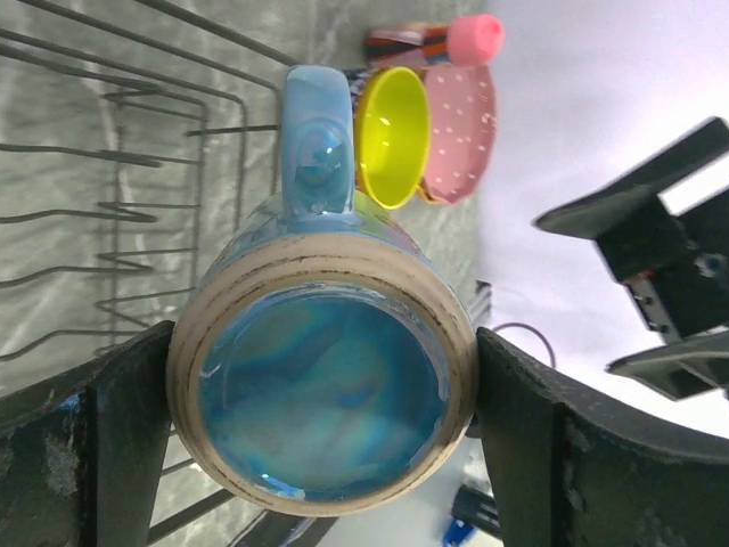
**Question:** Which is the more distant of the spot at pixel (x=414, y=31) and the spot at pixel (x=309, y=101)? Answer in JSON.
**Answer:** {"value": "spot at pixel (x=414, y=31)"}

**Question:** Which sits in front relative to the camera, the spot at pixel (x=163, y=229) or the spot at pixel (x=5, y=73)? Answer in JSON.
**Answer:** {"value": "spot at pixel (x=5, y=73)"}

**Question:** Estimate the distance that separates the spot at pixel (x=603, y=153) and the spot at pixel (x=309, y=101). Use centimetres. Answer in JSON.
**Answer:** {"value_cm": 73.8}

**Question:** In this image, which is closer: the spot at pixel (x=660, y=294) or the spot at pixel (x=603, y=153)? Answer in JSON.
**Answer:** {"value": "spot at pixel (x=660, y=294)"}

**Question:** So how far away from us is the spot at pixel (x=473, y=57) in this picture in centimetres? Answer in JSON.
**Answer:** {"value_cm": 44.3}

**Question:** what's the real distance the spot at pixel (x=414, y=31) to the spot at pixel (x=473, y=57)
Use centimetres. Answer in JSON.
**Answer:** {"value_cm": 6.5}

